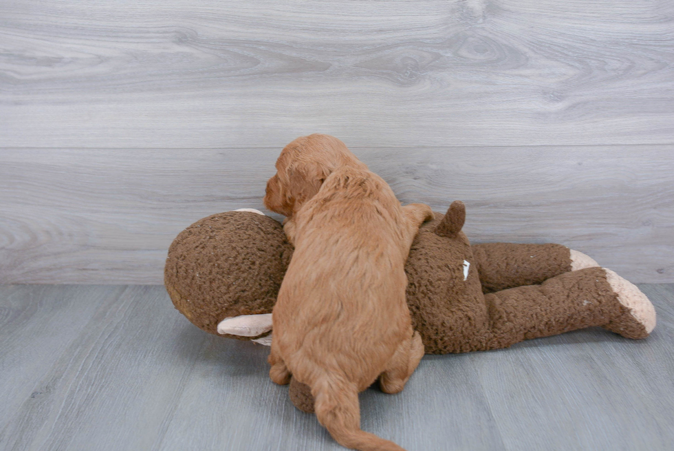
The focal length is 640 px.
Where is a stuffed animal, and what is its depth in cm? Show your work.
Location: (436, 287)
Opposite edges: (164, 270), (649, 301)
Apparent size = √((649 - 164)² + (301 - 270)²) = 486 px
Physical size ≈ 54.0 cm
Distance = focal length · physical size / apparent size = 640 · 54.0 / 486 = 71.1 cm
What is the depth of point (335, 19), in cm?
74.8
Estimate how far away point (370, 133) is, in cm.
78.3
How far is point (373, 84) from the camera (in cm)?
76.6
